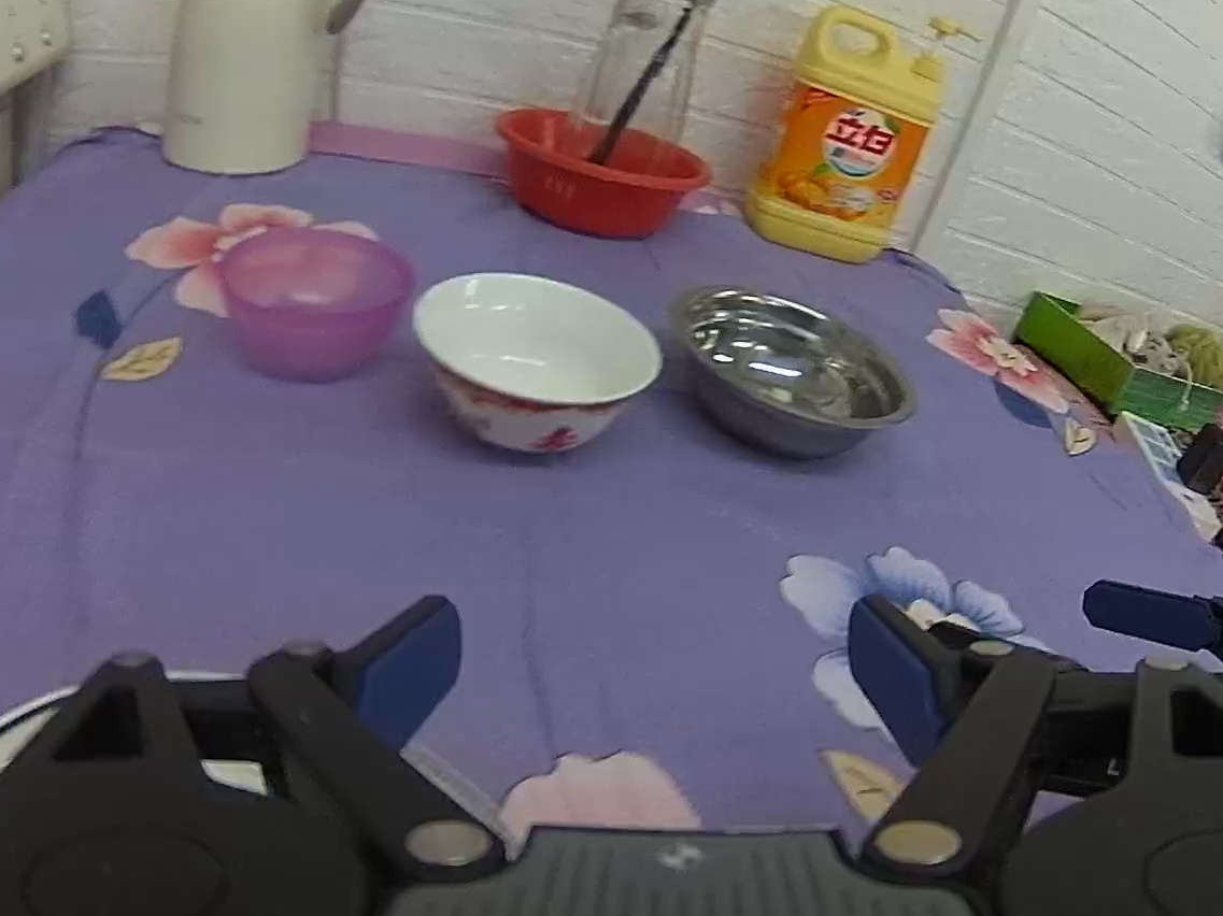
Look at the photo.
Input: For a grab at the centre of this view, which way should the robot correct to get the yellow detergent bottle at [851, 141], right or left?
Output: Right.
Input: Suppose a hand passes sideways just in front of the lens, blocking the yellow detergent bottle at [851, 141] later than the white thermos jug. From which side, left or right, did it enter?
Output: Left.
Input: Would the white thermos jug be on the right or left hand side of a person looking over the camera's shoulder?
Output: Left.
